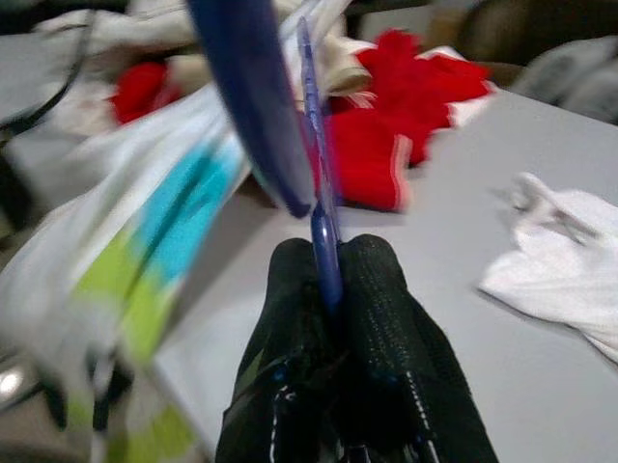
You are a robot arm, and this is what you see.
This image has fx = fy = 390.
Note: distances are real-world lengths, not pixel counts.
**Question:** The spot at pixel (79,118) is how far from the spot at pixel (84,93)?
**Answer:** roughly 4.0 centimeters

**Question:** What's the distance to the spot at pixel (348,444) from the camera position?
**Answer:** roughly 6.3 centimeters

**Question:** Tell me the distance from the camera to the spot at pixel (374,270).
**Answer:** roughly 7.4 centimeters

